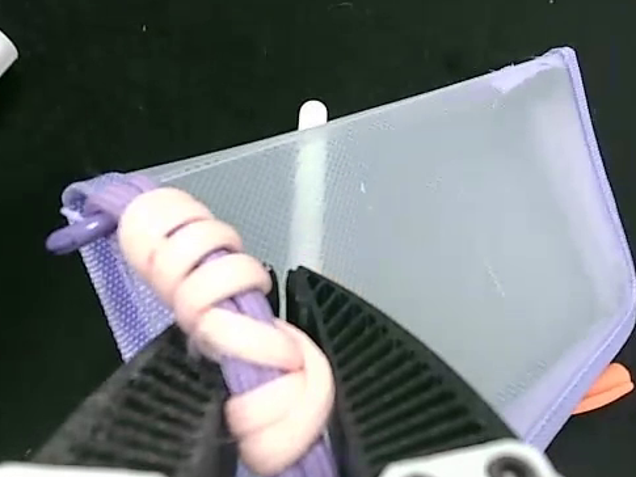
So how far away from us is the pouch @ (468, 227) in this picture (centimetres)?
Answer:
Approx. 24.2 cm.
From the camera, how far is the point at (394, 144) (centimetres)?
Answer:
Approx. 23.3 cm.
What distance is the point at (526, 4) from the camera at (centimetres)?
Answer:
Approx. 29.5 cm.
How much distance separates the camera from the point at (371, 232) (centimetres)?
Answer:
Approx. 22.2 cm.
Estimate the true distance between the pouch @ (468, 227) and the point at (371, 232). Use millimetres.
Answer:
Approx. 46 mm.
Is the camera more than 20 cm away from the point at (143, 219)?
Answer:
Nope.
